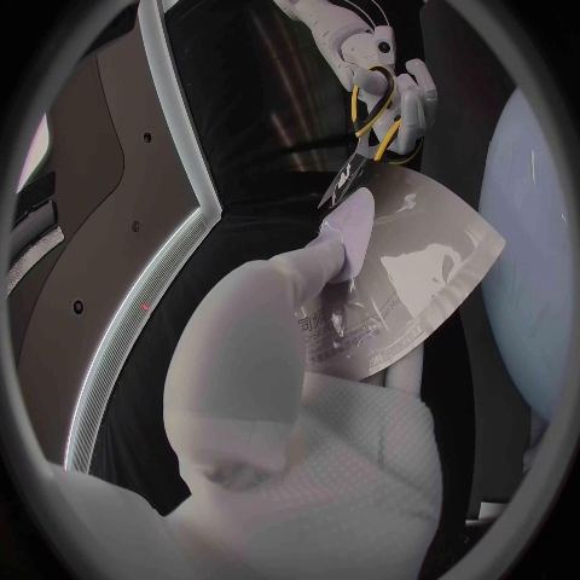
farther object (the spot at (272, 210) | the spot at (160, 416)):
the spot at (272, 210)
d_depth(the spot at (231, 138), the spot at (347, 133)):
22.6 cm
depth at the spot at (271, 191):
134.0 cm
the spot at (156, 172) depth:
88.5 cm
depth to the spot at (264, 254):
107.5 cm
